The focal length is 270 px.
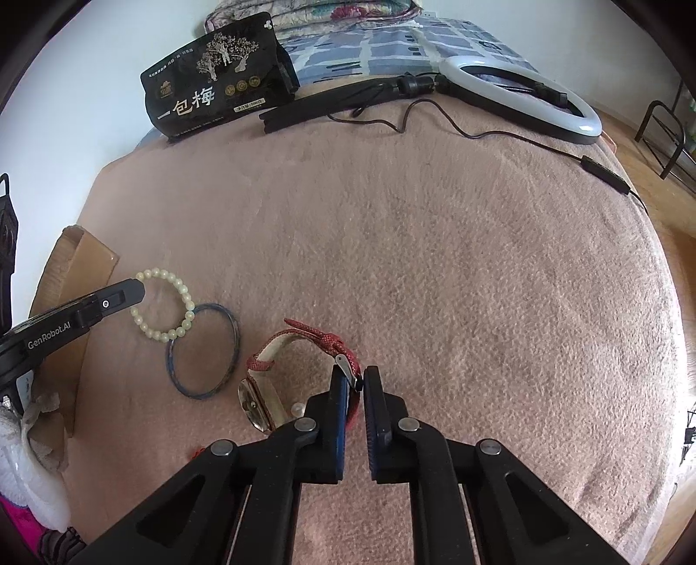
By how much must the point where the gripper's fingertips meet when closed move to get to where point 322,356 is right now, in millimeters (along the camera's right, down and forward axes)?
(-17, -5, 23)

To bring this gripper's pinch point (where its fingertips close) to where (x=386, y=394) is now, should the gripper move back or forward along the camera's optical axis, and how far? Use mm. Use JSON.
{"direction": "back", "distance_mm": 31}

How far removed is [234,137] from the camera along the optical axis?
274 mm

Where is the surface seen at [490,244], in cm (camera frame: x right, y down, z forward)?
(9.5, -3.9, 16.1)

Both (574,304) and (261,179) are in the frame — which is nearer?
(574,304)

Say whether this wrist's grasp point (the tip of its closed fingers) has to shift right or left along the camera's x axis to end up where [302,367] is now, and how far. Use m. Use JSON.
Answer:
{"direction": "left", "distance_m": 0.029}

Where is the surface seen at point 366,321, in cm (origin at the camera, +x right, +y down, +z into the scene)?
(1.0, 1.2, 15.6)

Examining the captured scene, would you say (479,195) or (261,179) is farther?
(261,179)

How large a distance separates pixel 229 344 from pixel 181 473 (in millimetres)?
122

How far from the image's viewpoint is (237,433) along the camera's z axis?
142 millimetres

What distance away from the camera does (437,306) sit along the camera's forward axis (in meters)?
0.152

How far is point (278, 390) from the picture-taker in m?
0.149

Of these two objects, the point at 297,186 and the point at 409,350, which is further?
the point at 297,186

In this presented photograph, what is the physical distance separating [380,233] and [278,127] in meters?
0.201

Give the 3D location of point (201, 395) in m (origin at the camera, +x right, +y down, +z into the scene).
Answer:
(-0.101, 0.064, 0.154)

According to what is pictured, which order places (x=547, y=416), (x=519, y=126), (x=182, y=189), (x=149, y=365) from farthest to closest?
(x=182, y=189)
(x=519, y=126)
(x=149, y=365)
(x=547, y=416)

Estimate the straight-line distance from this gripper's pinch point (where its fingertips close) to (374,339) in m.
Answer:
0.030

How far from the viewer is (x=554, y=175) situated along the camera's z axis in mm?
175

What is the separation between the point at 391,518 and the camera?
11.0cm

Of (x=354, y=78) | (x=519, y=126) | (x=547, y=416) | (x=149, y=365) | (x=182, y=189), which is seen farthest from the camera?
(x=354, y=78)

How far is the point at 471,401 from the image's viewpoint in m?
0.128

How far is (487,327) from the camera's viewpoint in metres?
0.141

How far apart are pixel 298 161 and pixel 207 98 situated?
0.743ft

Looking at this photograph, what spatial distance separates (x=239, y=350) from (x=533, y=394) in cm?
18.4

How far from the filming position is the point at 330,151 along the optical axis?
22.3 centimetres

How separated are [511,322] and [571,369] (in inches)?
2.12

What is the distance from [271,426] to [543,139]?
1.170 feet
